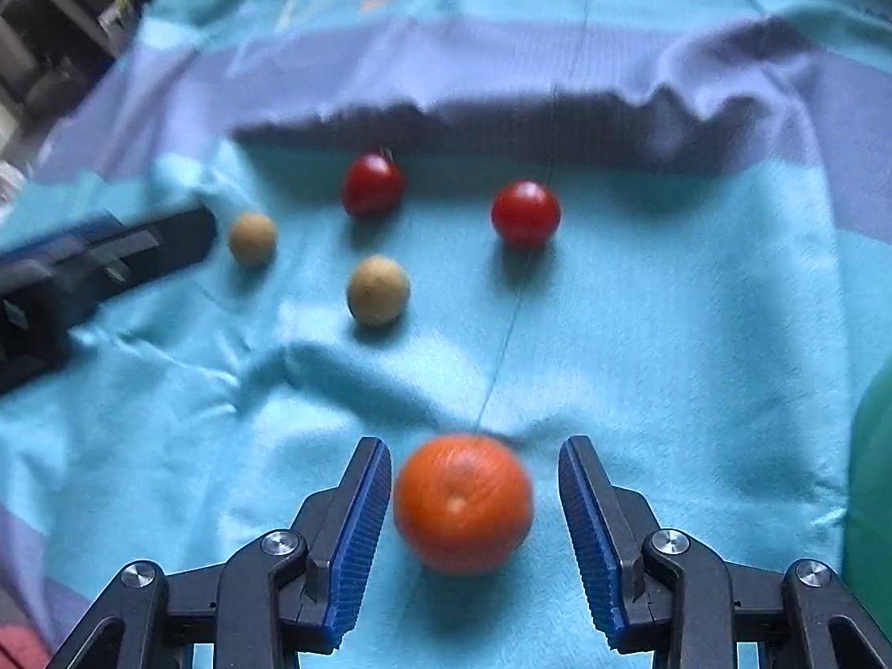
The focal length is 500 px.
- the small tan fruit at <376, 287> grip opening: 24 millimetres.
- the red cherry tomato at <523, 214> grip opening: 27 millimetres.
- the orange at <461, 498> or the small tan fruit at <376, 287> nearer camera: The orange.
